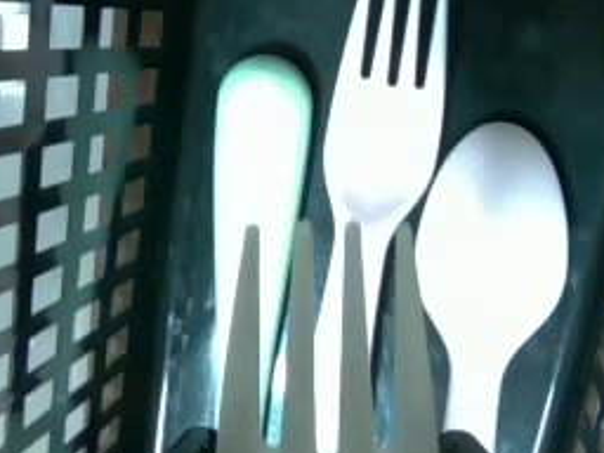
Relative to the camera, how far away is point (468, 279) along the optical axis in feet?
0.547

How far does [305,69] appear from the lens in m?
0.173

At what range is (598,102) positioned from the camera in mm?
160

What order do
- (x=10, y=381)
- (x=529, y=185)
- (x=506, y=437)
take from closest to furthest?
(x=10, y=381), (x=529, y=185), (x=506, y=437)

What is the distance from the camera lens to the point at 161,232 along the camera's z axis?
0.606 ft

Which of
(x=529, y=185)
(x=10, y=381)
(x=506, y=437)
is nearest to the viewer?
(x=10, y=381)

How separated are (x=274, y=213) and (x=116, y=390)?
5.6 cm

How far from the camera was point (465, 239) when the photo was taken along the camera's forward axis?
0.165 metres

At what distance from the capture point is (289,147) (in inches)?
6.73

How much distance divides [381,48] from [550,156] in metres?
0.044

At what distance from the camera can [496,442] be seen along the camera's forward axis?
0.596 feet

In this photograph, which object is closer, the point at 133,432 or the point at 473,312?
the point at 473,312

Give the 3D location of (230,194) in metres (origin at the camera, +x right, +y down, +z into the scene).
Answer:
(-0.016, -0.007, 0.176)

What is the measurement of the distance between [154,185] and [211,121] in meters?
0.020

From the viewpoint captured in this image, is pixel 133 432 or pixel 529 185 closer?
pixel 529 185

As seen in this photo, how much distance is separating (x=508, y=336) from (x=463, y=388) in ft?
0.055

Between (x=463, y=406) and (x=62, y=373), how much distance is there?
89 millimetres

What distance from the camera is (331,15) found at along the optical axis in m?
0.169

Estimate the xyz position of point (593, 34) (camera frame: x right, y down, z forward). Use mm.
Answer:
(61, -40, 157)

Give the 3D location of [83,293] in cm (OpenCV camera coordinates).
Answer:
(-4.4, 1.4, 15.8)

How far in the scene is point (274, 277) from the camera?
0.585 feet

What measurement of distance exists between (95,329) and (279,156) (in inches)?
2.14

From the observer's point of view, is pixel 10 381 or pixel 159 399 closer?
pixel 10 381
